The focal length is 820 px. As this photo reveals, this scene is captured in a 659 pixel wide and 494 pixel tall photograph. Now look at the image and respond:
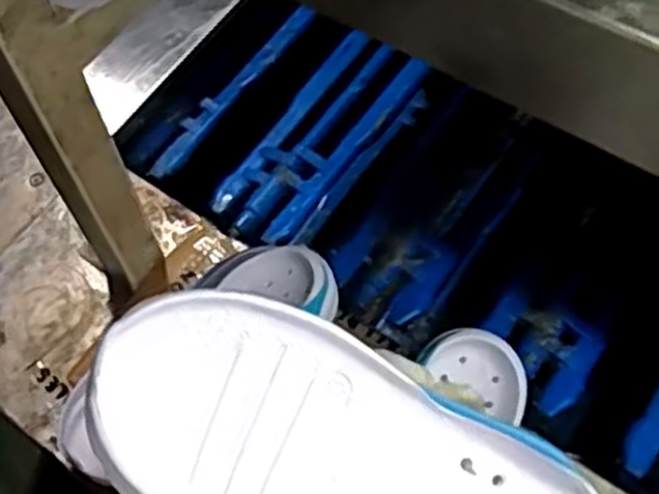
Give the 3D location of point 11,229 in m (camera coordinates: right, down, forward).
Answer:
(-0.290, -0.016, 0.727)

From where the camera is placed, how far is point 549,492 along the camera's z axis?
357 millimetres

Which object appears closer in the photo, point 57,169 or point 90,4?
point 90,4

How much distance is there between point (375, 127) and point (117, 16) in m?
0.393

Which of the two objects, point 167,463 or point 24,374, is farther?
point 24,374

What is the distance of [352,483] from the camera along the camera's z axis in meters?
0.320

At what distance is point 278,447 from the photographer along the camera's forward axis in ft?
1.024

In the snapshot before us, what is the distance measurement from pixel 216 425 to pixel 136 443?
0.035 m

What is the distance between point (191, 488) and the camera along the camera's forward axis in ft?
0.956

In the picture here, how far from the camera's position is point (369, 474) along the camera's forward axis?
0.324 metres

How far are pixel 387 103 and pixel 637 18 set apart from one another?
1.657 feet

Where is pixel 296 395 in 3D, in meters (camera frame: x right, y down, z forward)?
(-0.013, 0.058, 0.320)

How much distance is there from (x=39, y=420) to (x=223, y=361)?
1.327 ft

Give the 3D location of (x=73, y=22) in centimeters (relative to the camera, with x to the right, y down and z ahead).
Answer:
(-14.5, -12.7, 45.2)

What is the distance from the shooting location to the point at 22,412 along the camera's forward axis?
0.652m

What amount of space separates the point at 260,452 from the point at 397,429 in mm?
58

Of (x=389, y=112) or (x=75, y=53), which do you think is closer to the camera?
(x=75, y=53)

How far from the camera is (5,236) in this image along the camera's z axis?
0.723 meters

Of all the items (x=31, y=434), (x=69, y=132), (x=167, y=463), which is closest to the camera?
(x=167, y=463)

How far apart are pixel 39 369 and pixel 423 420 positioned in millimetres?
432

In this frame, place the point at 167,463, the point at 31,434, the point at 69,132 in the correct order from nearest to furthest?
the point at 167,463 → the point at 69,132 → the point at 31,434

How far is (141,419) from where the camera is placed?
0.919 feet

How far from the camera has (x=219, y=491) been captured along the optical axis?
0.298m
